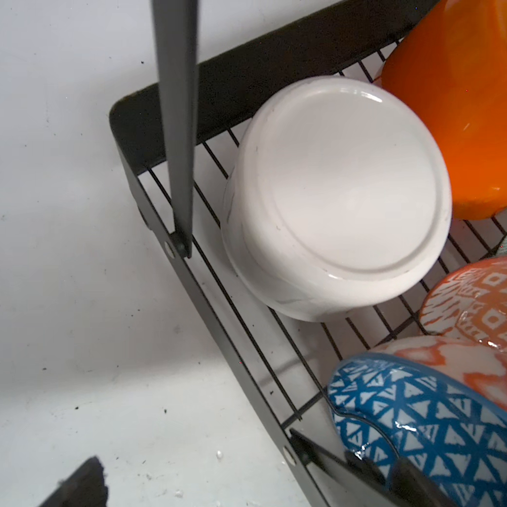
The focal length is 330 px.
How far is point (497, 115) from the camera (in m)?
0.145
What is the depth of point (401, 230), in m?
0.142
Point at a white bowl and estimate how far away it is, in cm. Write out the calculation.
Location: (338, 199)
Edge pixels: (293, 84), (369, 305)
Size in the image = √((369 − 293)² + (305 − 84)²) = 234 px
True size ≈ 9.6 cm
Distance = focal length × true size ÷ size in the image = 330 × 9.6 ÷ 234 = 13.5 cm
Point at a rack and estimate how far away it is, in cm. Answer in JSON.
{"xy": [282, 356], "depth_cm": 19.9}
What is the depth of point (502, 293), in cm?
16.0
